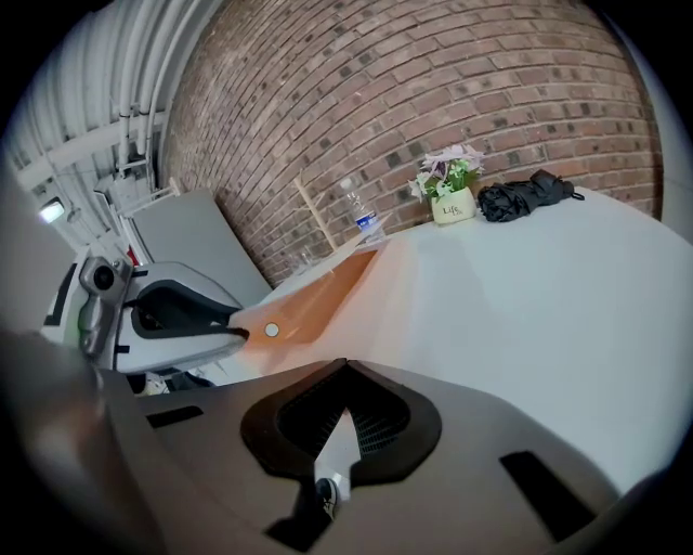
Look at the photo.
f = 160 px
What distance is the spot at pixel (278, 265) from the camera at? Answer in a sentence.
It's about 100 cm away.

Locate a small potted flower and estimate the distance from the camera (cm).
(454, 191), 34 cm

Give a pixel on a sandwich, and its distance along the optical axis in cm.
No sandwich in view, so I can't say.

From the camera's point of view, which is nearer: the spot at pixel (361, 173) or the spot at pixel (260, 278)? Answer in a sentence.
I'd say the spot at pixel (361, 173).

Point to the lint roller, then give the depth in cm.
I can't find the lint roller in this picture.

